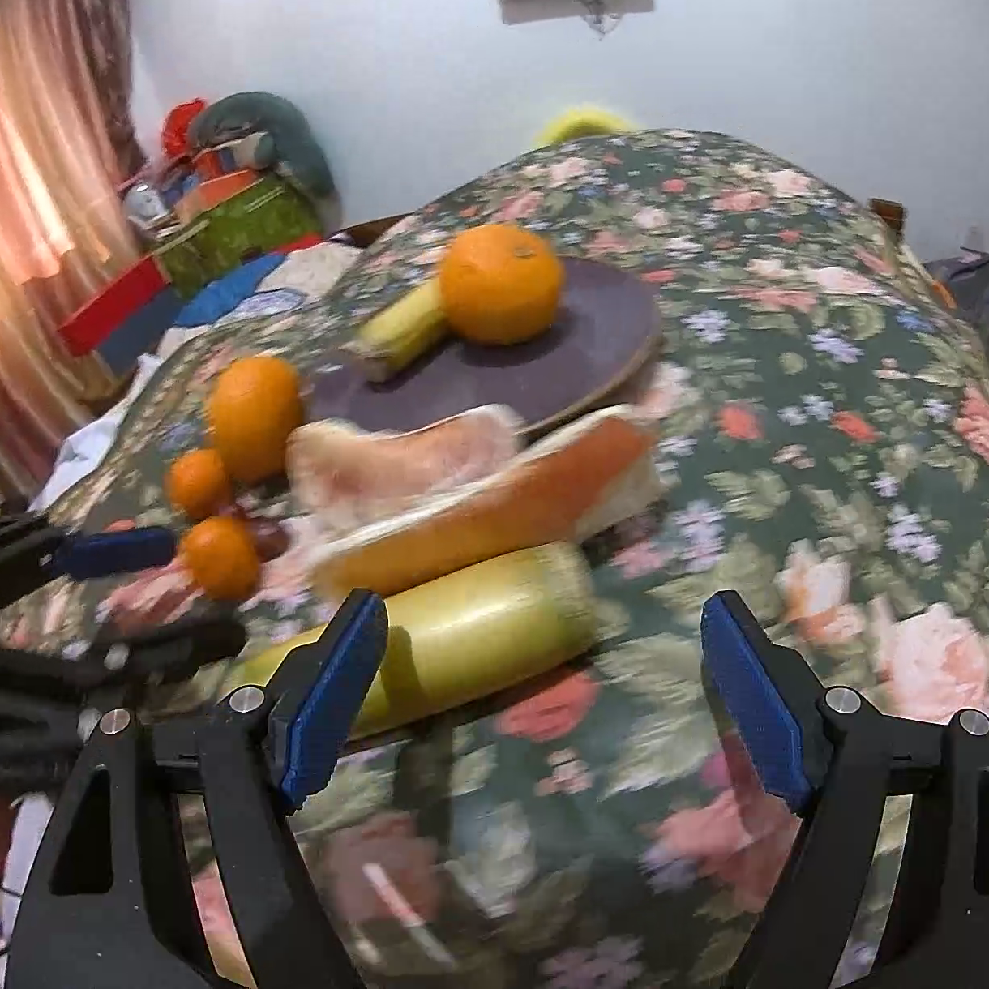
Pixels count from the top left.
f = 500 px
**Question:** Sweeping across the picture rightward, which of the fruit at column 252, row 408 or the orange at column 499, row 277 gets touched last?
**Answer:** The orange

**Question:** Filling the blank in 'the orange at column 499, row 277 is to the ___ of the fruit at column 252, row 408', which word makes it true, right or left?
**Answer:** Right

